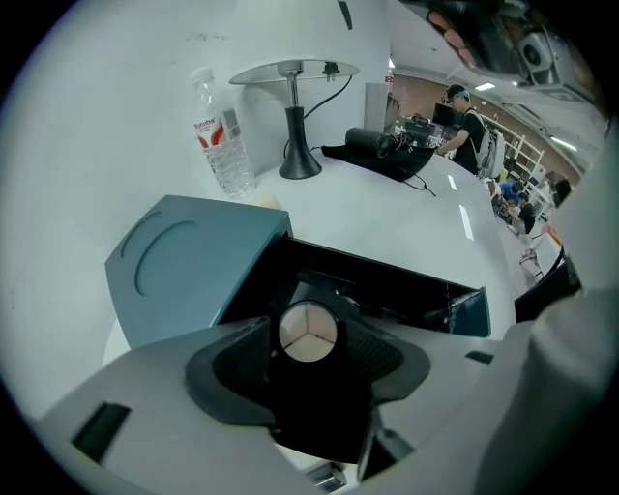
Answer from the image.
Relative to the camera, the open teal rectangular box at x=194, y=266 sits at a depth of 89 millimeters.
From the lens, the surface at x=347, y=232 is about 191 millimeters away.
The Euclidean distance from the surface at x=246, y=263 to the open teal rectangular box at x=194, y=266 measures 43 millimeters.
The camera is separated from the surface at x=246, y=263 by 88 millimeters.
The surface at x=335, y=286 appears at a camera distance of 138 millimeters.
